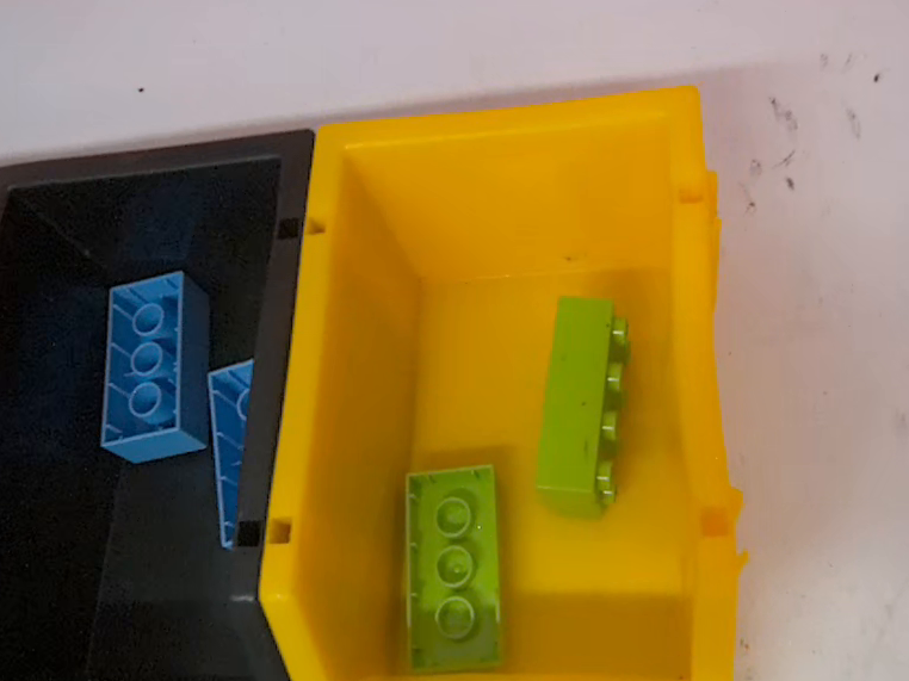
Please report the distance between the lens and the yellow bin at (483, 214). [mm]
276 mm
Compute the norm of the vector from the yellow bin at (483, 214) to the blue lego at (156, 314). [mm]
140 mm
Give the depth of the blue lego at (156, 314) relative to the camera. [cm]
31.7 cm
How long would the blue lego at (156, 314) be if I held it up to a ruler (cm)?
7.0 cm
